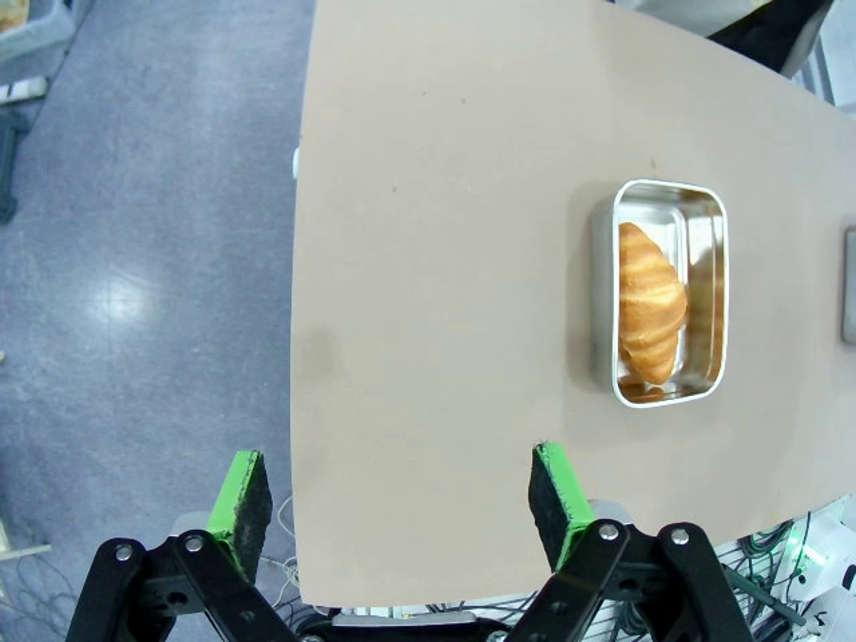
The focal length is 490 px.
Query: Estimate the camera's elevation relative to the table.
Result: The camera is at 382 millimetres.
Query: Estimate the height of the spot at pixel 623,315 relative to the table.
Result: Its height is 29 millimetres.
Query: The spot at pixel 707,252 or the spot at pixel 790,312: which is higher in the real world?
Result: The spot at pixel 707,252 is higher.
